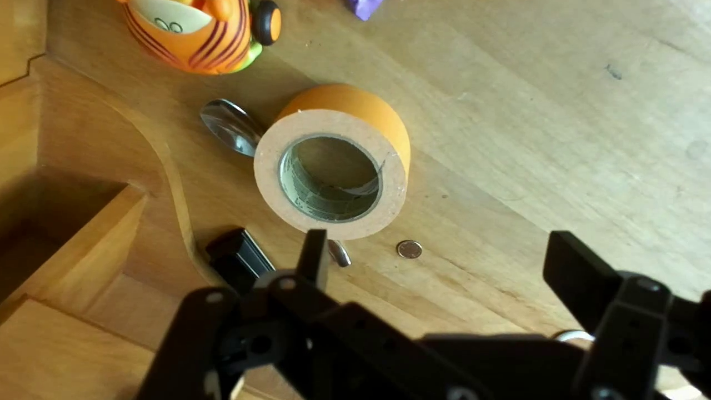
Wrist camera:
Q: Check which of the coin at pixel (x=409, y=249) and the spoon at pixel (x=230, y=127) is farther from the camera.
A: the coin
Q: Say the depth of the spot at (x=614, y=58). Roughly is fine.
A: 27 cm
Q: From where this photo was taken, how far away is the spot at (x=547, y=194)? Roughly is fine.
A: 34 cm
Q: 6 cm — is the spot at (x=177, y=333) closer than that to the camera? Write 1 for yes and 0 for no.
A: 0
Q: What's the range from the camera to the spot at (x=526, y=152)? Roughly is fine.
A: 32 cm
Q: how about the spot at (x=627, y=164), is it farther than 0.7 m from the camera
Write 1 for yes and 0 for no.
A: 0
